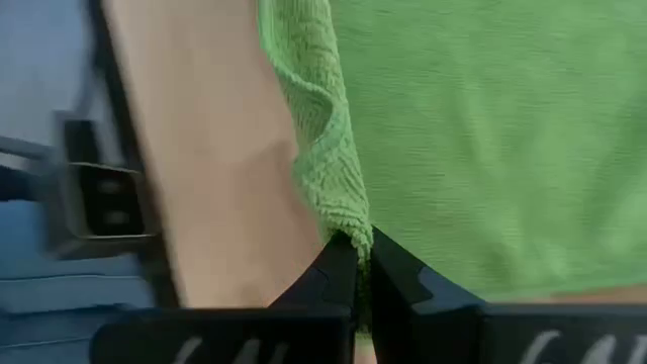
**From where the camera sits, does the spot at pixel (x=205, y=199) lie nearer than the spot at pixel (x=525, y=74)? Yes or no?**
No.

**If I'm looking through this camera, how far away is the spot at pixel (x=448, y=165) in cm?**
15.9 centimeters.

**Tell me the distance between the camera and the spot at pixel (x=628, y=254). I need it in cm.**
13.8 centimeters.

